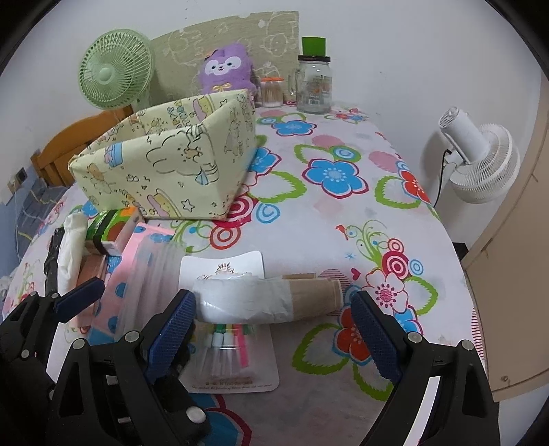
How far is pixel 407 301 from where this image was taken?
0.441ft

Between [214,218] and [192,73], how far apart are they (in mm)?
548

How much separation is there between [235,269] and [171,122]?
24.7 centimetres

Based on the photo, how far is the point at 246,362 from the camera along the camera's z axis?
118 mm

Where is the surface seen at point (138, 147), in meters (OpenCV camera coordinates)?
(-0.110, -0.072, 0.137)

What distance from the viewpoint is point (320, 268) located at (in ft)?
0.53

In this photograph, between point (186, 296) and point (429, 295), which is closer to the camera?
point (186, 296)

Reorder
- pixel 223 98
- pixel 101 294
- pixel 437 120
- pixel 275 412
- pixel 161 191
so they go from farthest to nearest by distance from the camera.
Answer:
pixel 437 120 → pixel 223 98 → pixel 161 191 → pixel 101 294 → pixel 275 412

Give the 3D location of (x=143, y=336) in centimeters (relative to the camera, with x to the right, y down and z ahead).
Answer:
(-5.3, 4.1, 6.8)

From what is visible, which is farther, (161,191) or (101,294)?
(161,191)

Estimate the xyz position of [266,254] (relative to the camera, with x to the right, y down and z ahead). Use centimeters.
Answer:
(-0.5, 1.5, 17.5)

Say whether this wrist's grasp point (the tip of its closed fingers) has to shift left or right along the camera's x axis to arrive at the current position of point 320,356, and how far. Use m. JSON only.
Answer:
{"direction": "right", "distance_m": 0.030}

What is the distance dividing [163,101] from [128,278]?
2.083ft

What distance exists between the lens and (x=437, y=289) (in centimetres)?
13.7

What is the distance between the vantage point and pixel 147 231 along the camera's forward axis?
0.19 meters

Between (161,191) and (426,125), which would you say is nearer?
(161,191)

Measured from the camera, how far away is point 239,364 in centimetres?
11.7

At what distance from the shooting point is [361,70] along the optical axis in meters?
0.41

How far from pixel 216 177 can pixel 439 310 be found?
0.21 m

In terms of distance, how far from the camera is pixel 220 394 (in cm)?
10.4

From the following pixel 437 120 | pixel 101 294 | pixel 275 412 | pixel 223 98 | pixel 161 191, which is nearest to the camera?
pixel 275 412

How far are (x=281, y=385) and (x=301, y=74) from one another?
509mm

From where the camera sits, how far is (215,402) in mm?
100

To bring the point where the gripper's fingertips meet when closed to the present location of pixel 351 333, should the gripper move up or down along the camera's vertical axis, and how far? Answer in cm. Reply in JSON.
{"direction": "down", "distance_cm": 3.1}

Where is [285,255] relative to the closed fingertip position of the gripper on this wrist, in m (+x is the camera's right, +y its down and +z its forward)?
(0.009, -0.020, 0.044)

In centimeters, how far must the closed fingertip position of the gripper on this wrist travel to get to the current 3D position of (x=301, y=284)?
1.8

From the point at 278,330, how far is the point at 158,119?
1.061ft
